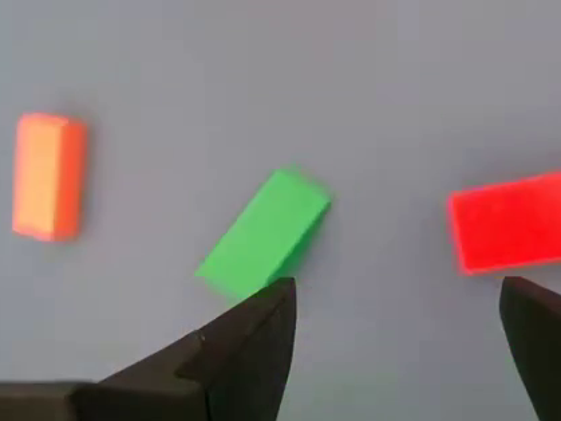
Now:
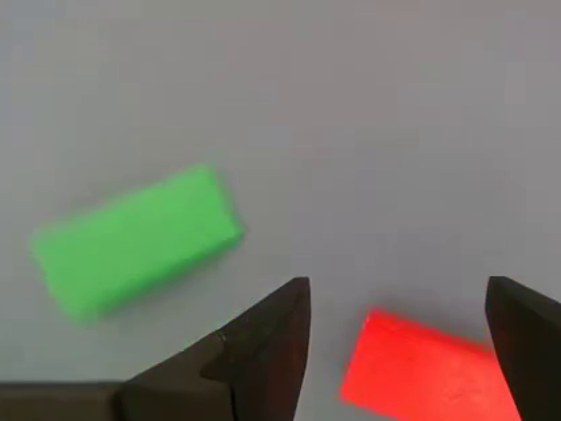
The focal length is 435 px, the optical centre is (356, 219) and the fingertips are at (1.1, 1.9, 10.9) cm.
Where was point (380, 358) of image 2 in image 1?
[484, 226]
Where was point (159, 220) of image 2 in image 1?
[269, 218]
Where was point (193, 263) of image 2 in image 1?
[307, 238]
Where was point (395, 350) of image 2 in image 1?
[495, 214]
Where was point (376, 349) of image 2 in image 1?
[476, 222]
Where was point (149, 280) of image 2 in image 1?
[284, 259]
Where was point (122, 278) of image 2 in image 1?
[265, 267]
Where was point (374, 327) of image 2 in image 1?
[464, 208]
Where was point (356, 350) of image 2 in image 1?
[457, 231]
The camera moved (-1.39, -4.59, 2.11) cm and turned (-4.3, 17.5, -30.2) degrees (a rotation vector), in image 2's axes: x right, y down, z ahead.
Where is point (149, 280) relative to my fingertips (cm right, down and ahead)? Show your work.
Match in image 1: (284, 259)
Lens distortion: small
Corrected for the turn = (284, 259) rotated by (4.3, -17.5, 30.2) degrees = (139, 147)
Shift in y = 147 - 280 = -133 px
Pixels from centre = 147 - 219 = -72 px
Depth = (focal length × move down - pixels from centre × move ahead) / shift = (435 × (-4.59) - (-72) × 2.11) / (-133) = (-1996.65 - (-151.92)) / (-133) = -1844.73 / (-133) = 13.9 cm
Right of the camera = (x - centre x) × depth / focal length = (149 - 356) × 13.9 / 435 = -6.6 cm
Down from the camera = (y - centre y) × depth / focal length = (280 - 219) × 13.9 / 435 = 1.9 cm
From the fingertips = (right, down, depth) - fingertips = (-6.6, 1.9, 13.9) - (1.1, 1.9, 10.9) = (-7.7, 0.0, 3.0) cm
Between the fingers? no
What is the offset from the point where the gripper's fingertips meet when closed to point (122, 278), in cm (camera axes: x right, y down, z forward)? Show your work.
Match in image 1: (265, 267)
Lens distortion: small
Corrected for the turn = (265, 267) rotated by (4.3, -17.5, 30.2) degrees = (113, 143)
Shift in y = 143 - 278 = -135 px
Pixels from centre = 143 - 219 = -76 px
Depth = (focal length × move down - pixels from centre × move ahead) / shift = (435 × (-4.59) - (-76) × 2.11) / (-135) = (-1996.65 - (-160.36)) / (-135) = -1836.29 / (-135) = 13.6 cm
Right of the camera = (x - centre x) × depth / focal length = (122 - 356) × 13.6 / 435 = -7.3 cm
Down from the camera = (y - centre y) × depth / focal length = (278 - 219) × 13.6 / 435 = 1.8 cm
From the fingertips = (right, down, depth) - fingertips = (-7.3, 1.8, 13.6) - (1.1, 1.9, 10.9) = (-8.4, -0.1, 2.7) cm
Between the fingers? no
